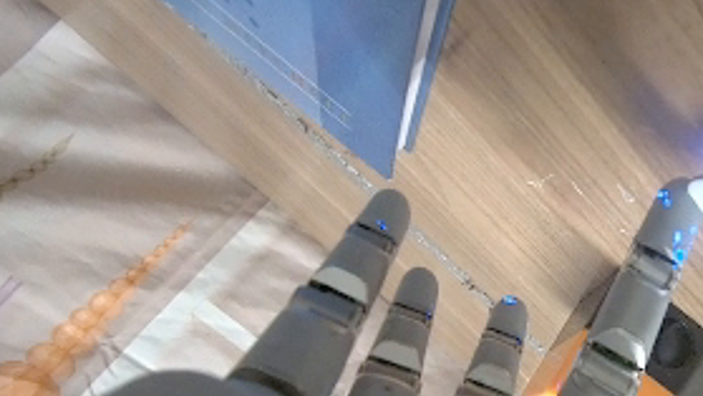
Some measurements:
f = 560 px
Which of the two, pixel <623, 112> or pixel <175, 253>, is further from the camera? Answer: pixel <175, 253>
Which of the two, pixel <280, 1> or pixel <439, 162>, is further from the camera? Answer: pixel <439, 162>
Which of the two, pixel <41, 26> or pixel <323, 87>, is further from the camera? Answer: pixel <41, 26>
Pixel <323, 87> to pixel <439, 162>, how far? Answer: 6.3 cm
Estimate the camera's range to pixel <97, 314>. Answer: 58.9 cm
